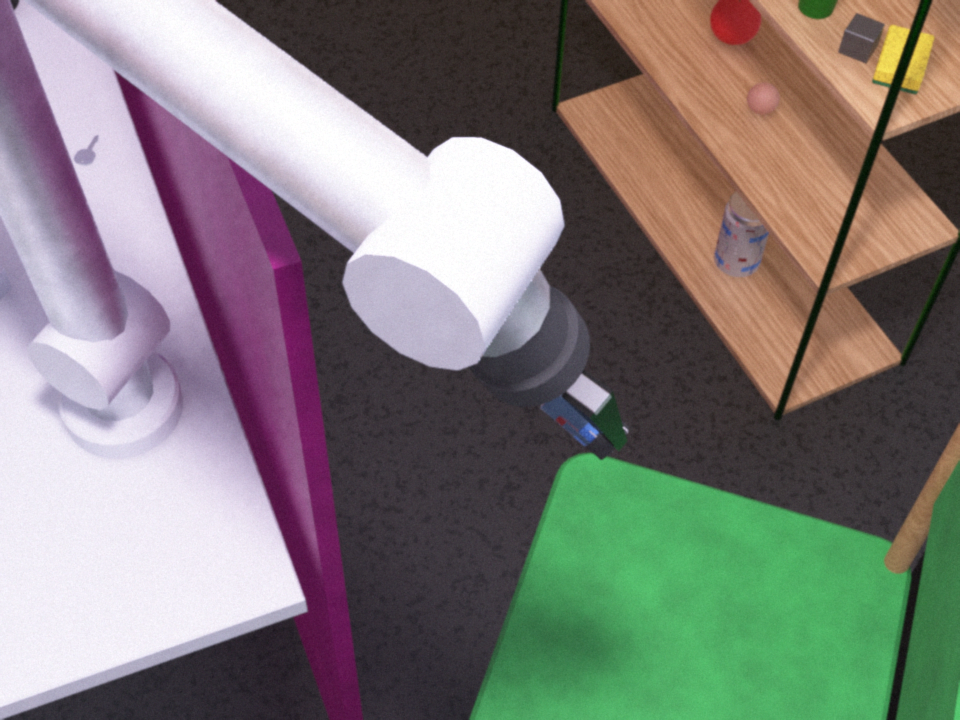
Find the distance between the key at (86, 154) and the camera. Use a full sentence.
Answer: Relative to the camera, the key at (86, 154) sits at a depth of 1.7 metres.
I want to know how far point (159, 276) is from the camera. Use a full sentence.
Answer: Point (159, 276) sits 1.6 metres from the camera.
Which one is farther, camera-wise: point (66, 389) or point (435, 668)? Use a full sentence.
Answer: As for point (66, 389) and point (435, 668), the farther away is point (435, 668).
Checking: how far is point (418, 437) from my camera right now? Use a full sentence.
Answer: From the viewpoint of this photo, point (418, 437) is 2.2 metres away.
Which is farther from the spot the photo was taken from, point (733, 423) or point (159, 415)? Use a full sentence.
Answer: Between point (733, 423) and point (159, 415), the one lying at greater depth is point (733, 423).
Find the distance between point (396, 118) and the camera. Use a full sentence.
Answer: In this image, the depth of point (396, 118) is roughly 2.6 metres.
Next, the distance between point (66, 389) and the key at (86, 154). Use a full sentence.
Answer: The vector from point (66, 389) to the key at (86, 154) has a length of 0.4 metres.
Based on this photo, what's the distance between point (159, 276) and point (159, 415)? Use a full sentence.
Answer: The straight-line distance between point (159, 276) and point (159, 415) is 0.2 metres.
